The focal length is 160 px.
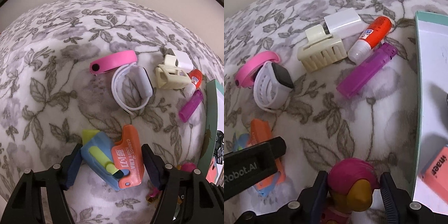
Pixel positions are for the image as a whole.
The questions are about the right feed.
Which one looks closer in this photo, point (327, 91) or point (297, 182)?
point (297, 182)

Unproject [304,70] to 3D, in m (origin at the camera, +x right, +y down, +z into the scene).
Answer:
(-0.040, -0.053, 0.194)

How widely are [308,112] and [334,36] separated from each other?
8.8cm

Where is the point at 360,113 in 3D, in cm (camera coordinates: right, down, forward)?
(2.4, 0.1, 15.1)

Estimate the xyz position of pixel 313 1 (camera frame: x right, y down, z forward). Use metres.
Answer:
(-0.052, -0.229, 0.270)

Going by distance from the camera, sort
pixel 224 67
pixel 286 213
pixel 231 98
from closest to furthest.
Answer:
pixel 286 213 < pixel 231 98 < pixel 224 67

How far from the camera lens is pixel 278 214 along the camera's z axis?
0.210ft

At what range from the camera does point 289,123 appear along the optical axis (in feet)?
0.56

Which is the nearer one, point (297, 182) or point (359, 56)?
point (297, 182)

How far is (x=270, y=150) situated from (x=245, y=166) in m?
0.02

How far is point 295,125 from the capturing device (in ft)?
0.55

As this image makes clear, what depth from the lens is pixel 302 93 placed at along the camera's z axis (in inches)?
7.12

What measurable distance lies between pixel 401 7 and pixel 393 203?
0.851 feet

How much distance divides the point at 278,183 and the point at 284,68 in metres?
0.14

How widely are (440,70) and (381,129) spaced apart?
0.312 feet

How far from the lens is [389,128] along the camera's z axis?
0.14 metres

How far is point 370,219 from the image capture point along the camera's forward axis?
0.11 metres

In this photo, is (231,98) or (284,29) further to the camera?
(284,29)

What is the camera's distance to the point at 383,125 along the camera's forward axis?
140mm

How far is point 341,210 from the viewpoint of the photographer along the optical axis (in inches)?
3.85

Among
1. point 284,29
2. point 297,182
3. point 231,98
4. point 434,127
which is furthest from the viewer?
point 284,29

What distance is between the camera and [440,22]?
0.14 metres

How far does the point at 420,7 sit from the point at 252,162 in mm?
287
